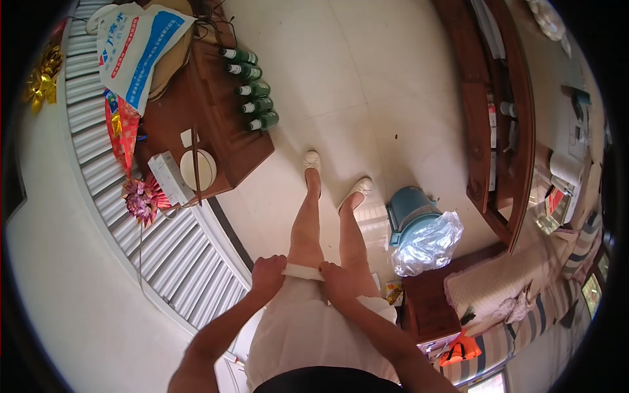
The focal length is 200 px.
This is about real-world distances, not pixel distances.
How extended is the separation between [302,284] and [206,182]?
1.259ft

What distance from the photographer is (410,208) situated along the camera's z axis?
3.008ft

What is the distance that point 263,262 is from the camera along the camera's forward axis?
47.1cm

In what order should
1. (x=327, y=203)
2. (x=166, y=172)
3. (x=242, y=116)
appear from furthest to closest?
(x=327, y=203)
(x=242, y=116)
(x=166, y=172)

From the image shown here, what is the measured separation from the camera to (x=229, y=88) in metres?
0.616

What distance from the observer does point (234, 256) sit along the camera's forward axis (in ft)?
3.888

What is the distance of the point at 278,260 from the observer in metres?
0.473

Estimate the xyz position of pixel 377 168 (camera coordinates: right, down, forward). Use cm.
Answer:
(32.8, -13.4, 94.7)

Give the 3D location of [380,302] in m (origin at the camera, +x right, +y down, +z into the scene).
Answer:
(0.199, 0.305, 0.491)

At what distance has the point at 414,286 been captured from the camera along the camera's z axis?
3.609 ft

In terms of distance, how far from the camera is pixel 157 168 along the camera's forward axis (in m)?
0.543

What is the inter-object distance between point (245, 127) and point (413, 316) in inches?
51.24

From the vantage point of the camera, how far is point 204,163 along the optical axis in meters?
0.497

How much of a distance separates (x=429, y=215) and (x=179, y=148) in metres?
0.968

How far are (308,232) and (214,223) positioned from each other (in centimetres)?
65.6

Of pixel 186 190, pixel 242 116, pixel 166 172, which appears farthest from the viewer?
pixel 242 116

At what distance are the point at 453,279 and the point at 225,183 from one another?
1.378 meters

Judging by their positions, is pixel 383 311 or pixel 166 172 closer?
pixel 383 311

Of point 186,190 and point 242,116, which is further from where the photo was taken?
point 242,116

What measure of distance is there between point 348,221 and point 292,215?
36.3 cm

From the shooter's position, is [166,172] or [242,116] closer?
[166,172]

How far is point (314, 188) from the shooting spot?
929 millimetres

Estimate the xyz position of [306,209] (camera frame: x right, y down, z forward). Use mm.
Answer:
(-18, 58, 823)
